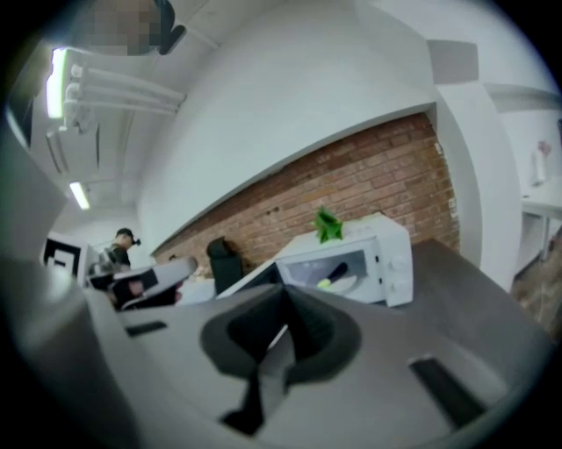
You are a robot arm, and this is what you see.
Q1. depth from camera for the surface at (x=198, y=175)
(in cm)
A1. around 98.1 cm

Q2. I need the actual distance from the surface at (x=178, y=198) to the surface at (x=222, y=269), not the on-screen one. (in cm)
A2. around 92.1 cm

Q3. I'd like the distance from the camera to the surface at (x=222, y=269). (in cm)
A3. around 103.0 cm

